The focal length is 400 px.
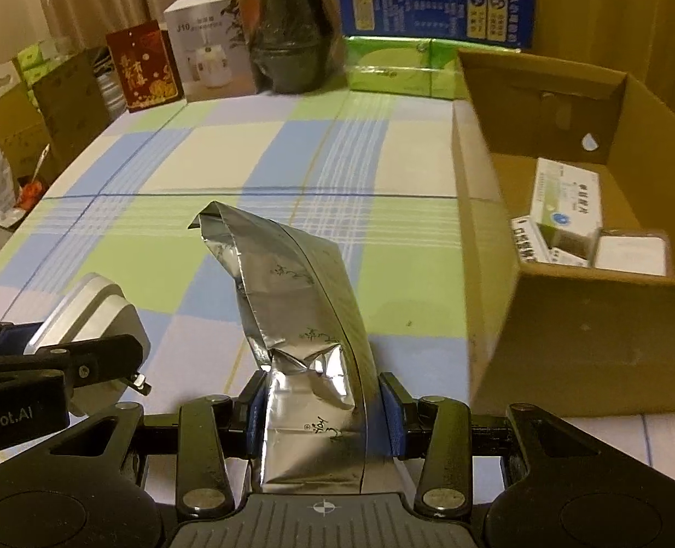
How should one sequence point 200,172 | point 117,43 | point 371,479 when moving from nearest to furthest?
point 371,479
point 200,172
point 117,43

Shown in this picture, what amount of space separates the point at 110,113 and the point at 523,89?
148.9 cm

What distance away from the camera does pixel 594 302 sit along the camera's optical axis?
14.9 cm

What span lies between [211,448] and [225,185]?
407 mm

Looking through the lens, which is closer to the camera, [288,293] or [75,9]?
[288,293]

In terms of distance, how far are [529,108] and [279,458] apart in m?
0.435

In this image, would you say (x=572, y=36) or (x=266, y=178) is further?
(x=572, y=36)

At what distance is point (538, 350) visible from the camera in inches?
6.97

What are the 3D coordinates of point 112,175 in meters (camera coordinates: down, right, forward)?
(-0.139, -0.310, 0.496)

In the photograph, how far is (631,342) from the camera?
0.161 metres

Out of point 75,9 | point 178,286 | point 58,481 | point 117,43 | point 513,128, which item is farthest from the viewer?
point 75,9

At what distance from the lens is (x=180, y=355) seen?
28.4cm

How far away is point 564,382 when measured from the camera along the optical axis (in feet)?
0.633

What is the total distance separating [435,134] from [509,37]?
0.186 m

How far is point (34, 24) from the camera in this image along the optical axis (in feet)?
4.154

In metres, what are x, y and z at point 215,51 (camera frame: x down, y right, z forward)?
(-0.356, -0.191, 0.564)

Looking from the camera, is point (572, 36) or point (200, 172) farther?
point (572, 36)

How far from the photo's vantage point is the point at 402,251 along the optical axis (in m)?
0.346

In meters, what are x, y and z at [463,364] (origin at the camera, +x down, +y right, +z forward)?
(0.060, 0.085, 0.263)

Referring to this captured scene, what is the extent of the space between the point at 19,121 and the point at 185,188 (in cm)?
97.4

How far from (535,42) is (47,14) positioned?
1.949 metres

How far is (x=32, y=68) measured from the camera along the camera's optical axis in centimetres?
102.9

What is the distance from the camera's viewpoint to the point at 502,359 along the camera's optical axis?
0.187 m
